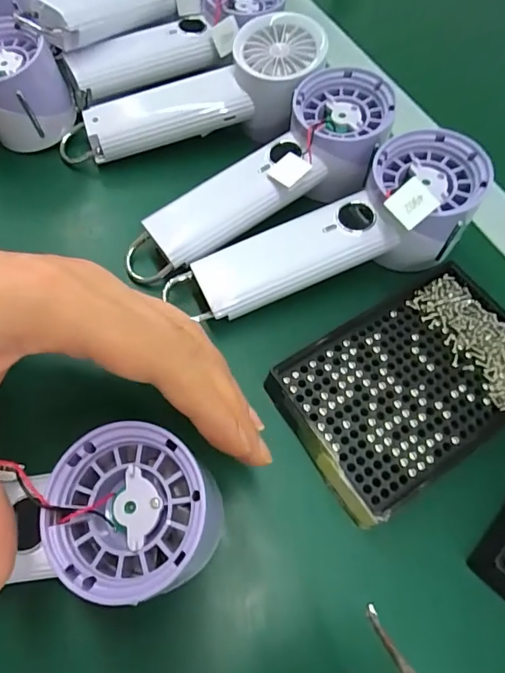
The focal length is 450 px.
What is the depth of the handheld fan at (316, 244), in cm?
26.9
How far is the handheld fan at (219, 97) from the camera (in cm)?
33.0
